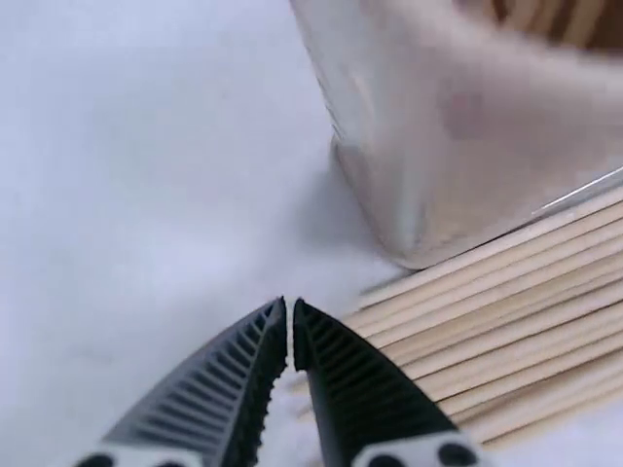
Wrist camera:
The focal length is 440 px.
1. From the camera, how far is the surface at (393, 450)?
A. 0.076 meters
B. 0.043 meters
A
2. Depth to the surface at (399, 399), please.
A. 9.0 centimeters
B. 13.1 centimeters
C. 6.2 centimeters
A
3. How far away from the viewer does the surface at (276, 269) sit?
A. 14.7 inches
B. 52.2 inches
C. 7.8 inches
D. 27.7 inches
C
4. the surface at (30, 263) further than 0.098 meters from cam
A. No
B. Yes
B
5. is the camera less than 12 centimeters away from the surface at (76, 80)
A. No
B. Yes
A
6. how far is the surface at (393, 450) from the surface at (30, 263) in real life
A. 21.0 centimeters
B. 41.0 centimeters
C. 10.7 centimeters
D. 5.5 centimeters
A
